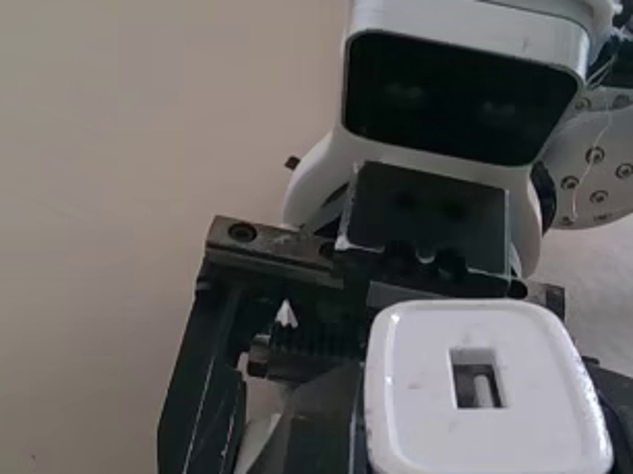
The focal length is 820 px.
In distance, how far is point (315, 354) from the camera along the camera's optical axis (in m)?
0.186

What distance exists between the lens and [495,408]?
7.6 cm

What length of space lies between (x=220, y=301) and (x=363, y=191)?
0.039 meters

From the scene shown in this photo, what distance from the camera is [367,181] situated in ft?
0.598

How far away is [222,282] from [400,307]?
3.59 inches

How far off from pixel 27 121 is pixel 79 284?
140mm

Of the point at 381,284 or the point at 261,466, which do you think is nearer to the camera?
the point at 261,466

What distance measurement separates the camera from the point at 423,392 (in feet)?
0.260

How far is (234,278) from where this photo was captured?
180mm

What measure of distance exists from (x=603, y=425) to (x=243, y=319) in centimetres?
11.6

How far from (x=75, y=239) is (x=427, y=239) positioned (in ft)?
0.539

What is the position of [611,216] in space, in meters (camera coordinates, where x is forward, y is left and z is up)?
(0.269, -0.099, 0.007)

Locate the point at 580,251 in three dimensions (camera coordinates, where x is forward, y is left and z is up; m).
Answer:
(0.319, -0.105, -0.006)

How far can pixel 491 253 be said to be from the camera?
173mm

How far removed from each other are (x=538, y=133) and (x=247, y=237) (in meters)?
0.067

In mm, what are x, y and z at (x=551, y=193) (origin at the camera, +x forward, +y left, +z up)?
(250, -73, 13)

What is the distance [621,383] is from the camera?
83 millimetres

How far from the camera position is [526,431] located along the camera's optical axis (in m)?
0.072

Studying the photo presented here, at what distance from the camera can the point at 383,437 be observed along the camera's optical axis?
0.240 ft
